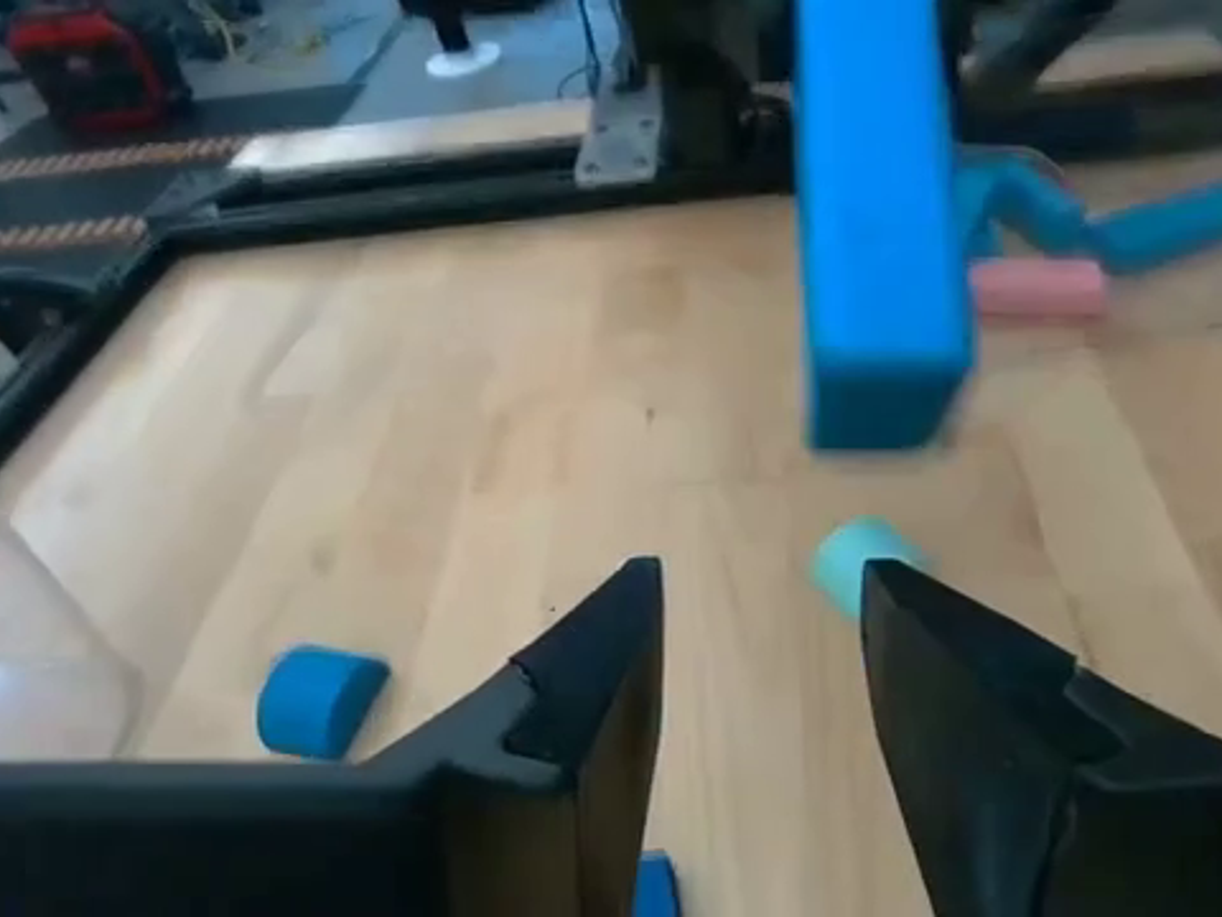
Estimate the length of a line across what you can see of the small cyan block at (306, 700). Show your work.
True span ≈ 3.5 cm
Edge pixels: (260, 690), (364, 713)
Span in the image = √((364 − 260)² + (713 − 690)²) = 107 px
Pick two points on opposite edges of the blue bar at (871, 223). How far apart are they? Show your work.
True span ≈ 1.5 cm
Edge pixels: (799, 227), (952, 219)
Span in the image = √((952 − 799)² + (227 − 219)²) = 153 px
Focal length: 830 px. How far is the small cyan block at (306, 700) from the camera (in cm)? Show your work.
Distance from the camera = focal length × true span / span in the image = 830 × 3.5 / 107 = 27.1 cm
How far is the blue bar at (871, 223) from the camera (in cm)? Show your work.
Distance from the camera = focal length × true span / span in the image = 830 × 1.5 / 153 = 8.1 cm
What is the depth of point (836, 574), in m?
0.292
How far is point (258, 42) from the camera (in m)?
3.550
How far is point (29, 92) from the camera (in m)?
3.258
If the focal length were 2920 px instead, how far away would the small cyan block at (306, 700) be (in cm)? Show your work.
Distance from the camera = focal length × true span / span in the image = 2920 × 3.5 / 107 = 95.5 cm
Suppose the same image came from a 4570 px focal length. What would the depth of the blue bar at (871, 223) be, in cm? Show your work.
Distance from the camera = focal length × true span / span in the image = 4570 × 1.5 / 153 = 44.8 cm
